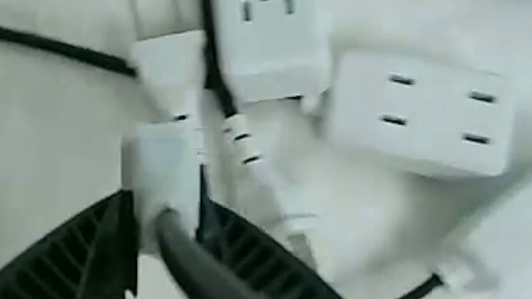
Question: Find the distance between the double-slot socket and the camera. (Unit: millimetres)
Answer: 194 millimeters

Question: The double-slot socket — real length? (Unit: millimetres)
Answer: 50 millimeters

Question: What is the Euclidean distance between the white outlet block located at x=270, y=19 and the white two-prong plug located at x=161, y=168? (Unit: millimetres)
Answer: 80 millimeters

